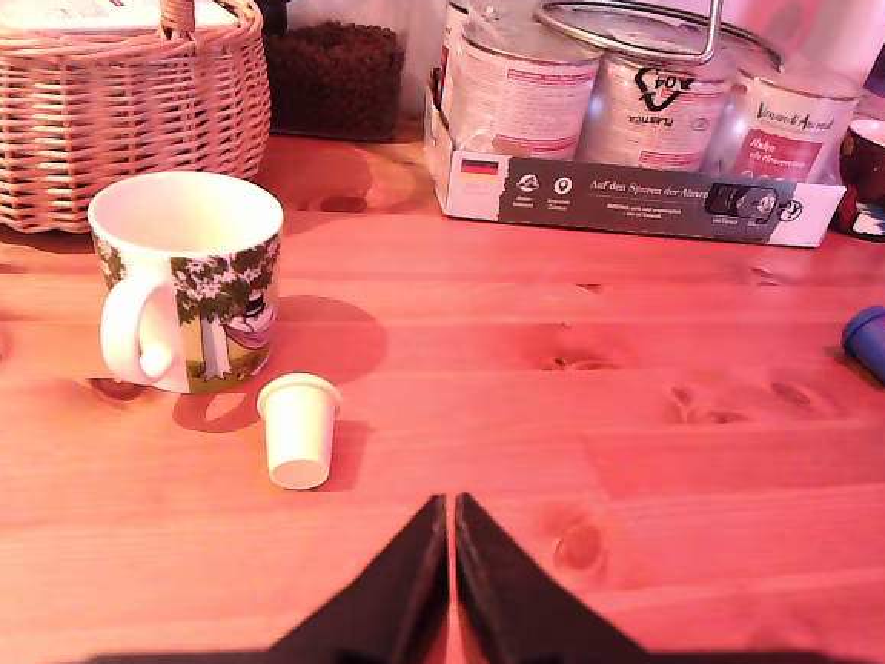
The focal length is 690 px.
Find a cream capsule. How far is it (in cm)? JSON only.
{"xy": [298, 432], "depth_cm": 28.5}
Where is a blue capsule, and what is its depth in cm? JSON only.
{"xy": [878, 345], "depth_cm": 41.6}
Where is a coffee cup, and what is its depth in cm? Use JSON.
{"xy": [189, 280], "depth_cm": 28.7}
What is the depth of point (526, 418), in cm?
35.4
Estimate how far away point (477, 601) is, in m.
0.093
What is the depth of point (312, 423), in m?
0.289
